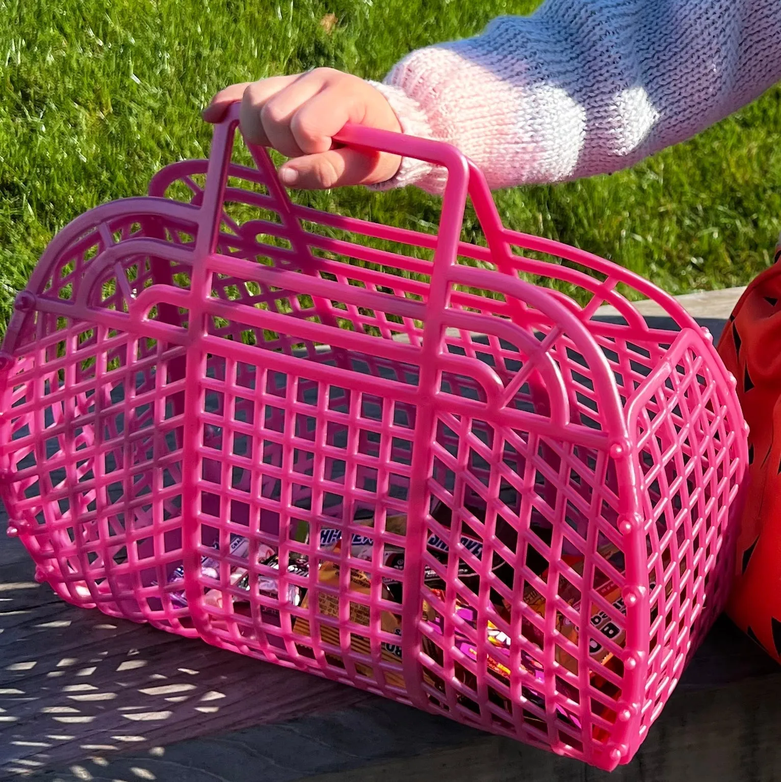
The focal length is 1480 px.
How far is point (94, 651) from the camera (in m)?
0.802
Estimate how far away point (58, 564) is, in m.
0.795
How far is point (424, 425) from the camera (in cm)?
67.1
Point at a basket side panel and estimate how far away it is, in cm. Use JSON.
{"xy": [686, 506], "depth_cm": 70.4}
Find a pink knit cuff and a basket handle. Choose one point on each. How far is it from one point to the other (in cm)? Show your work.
Pink knit cuff: pixel (411, 128), depth ≈ 75.1 cm
Basket handle: pixel (357, 141), depth ≈ 67.4 cm
Gap in the image plane ≈ 3.3 cm
Depth gap = 75.1 − 67.4 = 7.7 cm
Total distance = √(gap in the image plane² + depth gap²) = √(3.3² + 7.7²) = 8.4 cm
